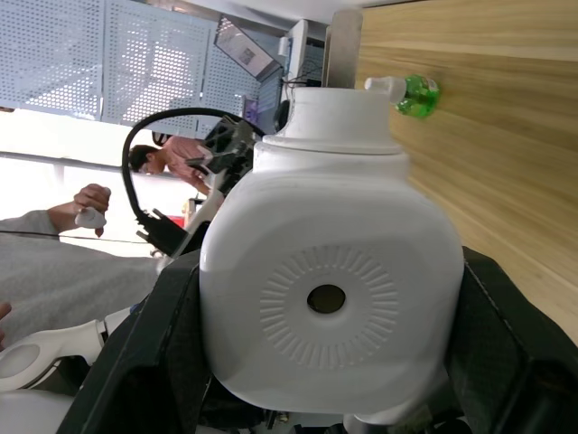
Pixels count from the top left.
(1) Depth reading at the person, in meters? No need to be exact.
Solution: 0.79 m.
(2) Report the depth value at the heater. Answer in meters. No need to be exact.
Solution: 0.08 m.
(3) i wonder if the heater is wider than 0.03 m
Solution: Yep.
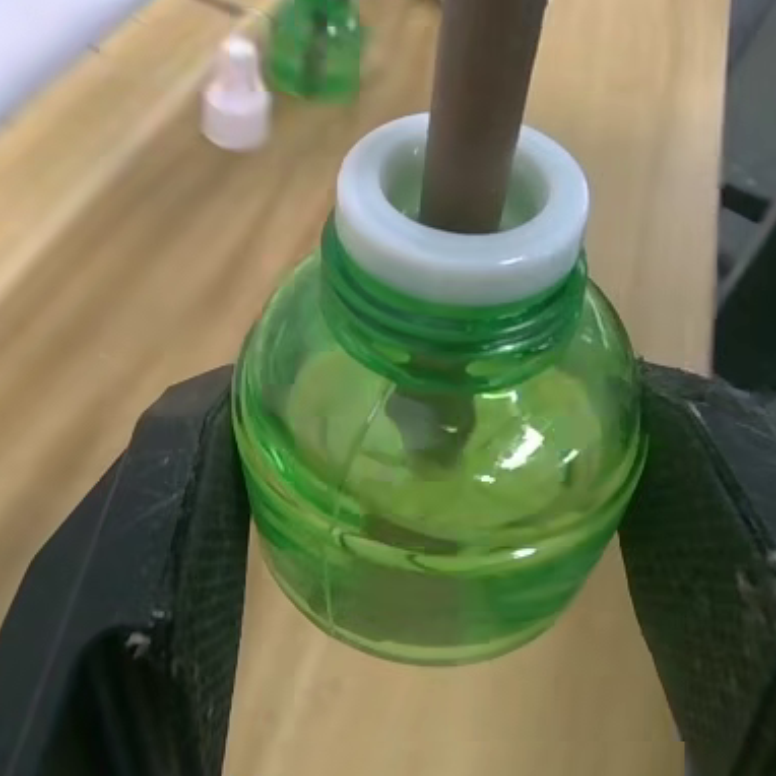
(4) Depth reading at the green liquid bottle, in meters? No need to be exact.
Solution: 0.07 m.
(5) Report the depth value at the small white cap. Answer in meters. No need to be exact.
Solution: 0.32 m.
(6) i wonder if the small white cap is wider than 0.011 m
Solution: Yep.
